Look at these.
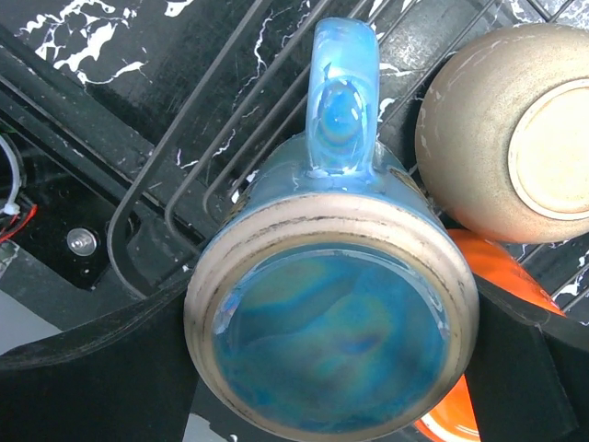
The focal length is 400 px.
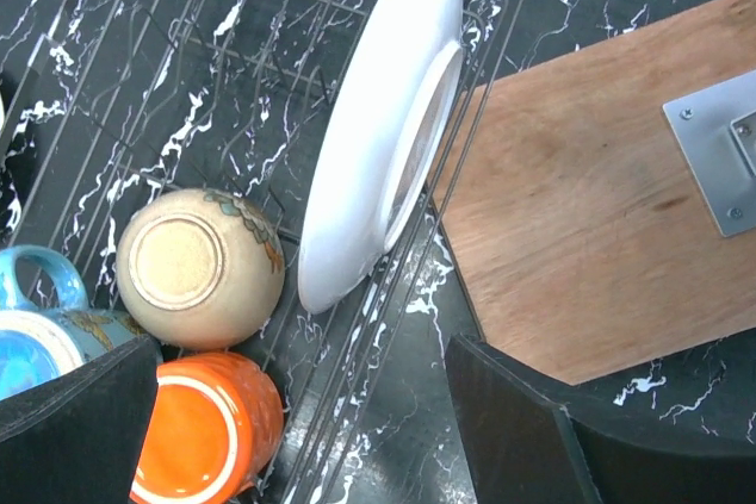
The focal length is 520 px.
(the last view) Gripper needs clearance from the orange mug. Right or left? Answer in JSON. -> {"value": "right"}
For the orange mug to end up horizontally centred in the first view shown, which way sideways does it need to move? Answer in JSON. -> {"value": "left"}
